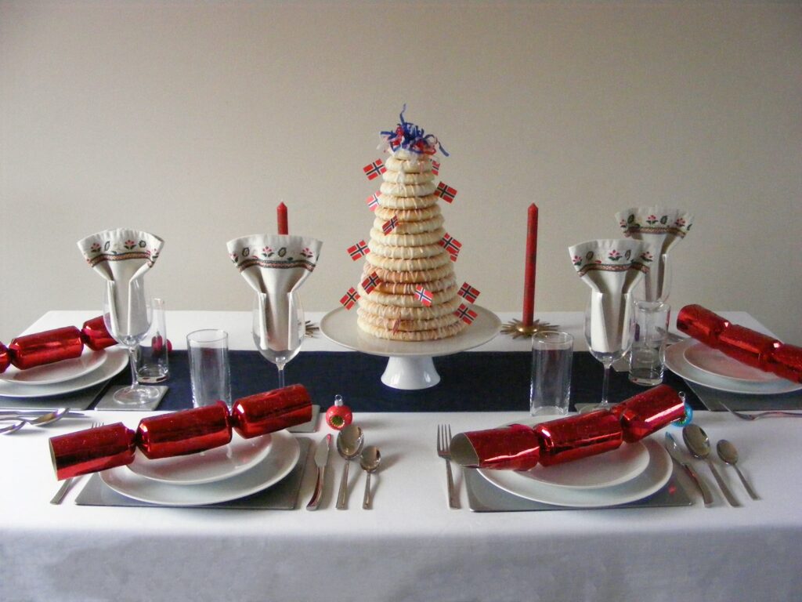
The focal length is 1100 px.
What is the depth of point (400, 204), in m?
1.746
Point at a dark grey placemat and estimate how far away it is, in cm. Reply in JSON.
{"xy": [251, 502], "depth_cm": 144.8}
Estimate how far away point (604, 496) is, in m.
1.445
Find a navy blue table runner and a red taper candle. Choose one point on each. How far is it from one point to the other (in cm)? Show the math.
Navy blue table runner: pixel (372, 395), depth: about 176.0 cm
Red taper candle: pixel (530, 266), depth: about 204.3 cm
Offset across the image: about 35.8 cm
Depth offset = 204.3 - 176.0 = 28.3 cm
Total distance = sqrt(offset across the image^2 + depth offset^2) = sqrt(35.8^2 + 28.3^2) = 45.6 cm
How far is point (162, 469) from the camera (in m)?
1.484
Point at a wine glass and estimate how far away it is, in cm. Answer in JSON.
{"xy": [130, 335], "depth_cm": 170.0}
